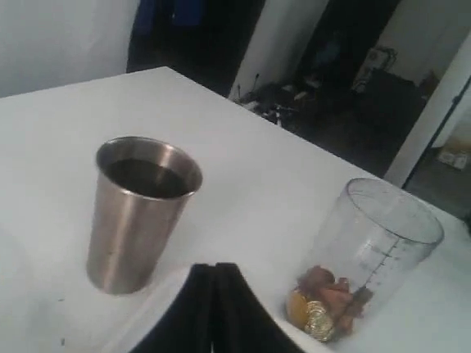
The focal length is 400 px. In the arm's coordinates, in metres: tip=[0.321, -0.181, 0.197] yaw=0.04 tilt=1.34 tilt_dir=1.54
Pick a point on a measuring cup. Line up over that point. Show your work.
Measuring cup: at (378, 231)
Spot straight below the gripper: below the picture
Gap right in the picture ≈ 0.165 m
Gap up in the picture ≈ 0.161 m
Picture right, in the arm's axes = (cos(yaw), sin(yaw)) = (cos(0.04), sin(0.04)) = (0.999, 0.040)
Picture up, in the arm's axes = (-sin(yaw), cos(yaw)) = (-0.040, 0.999)
Move = gap right * picture right + gap up * picture up = 0.165 * (0.999, 0.040) + 0.161 * (-0.040, 0.999) = (0.158, 0.167) m
Goal = tip + move = (0.321, -0.181) + (0.158, 0.167) = (0.479, -0.014) m
Distance to move = sqrt(0.158^2 + 0.167^2) = 0.230 m
Lined up before the move (within 0.02 m)? 0.230 >= 0.02, so no
